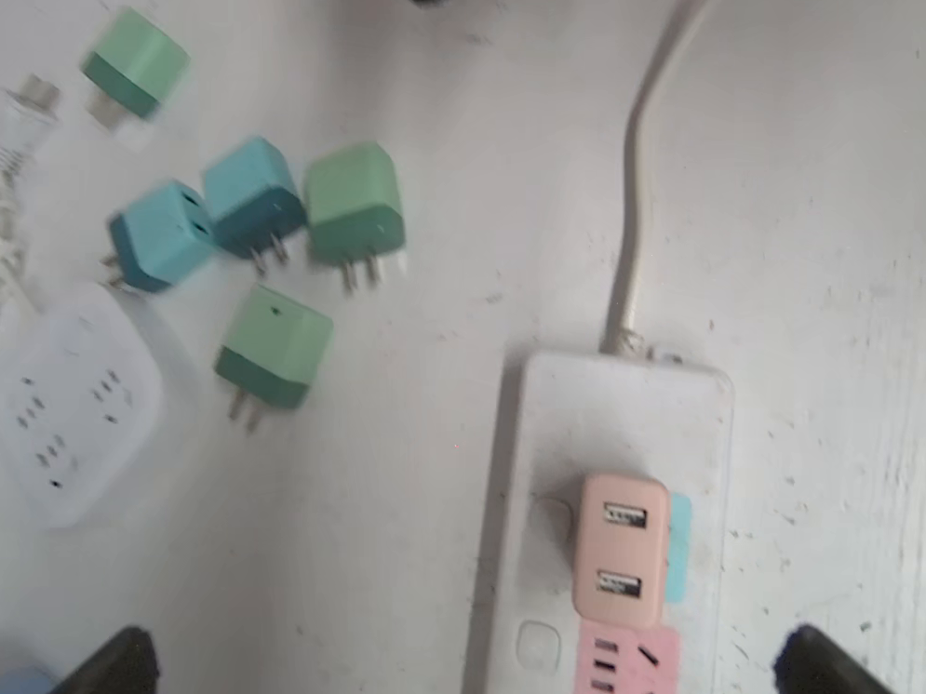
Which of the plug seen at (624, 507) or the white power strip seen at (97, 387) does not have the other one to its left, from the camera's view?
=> the white power strip
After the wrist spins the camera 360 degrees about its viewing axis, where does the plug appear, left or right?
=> right
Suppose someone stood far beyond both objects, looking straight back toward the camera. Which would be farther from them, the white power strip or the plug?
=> the plug
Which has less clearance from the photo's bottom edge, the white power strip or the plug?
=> the plug
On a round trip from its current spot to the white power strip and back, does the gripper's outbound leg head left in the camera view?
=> yes
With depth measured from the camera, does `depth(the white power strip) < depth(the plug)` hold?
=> no
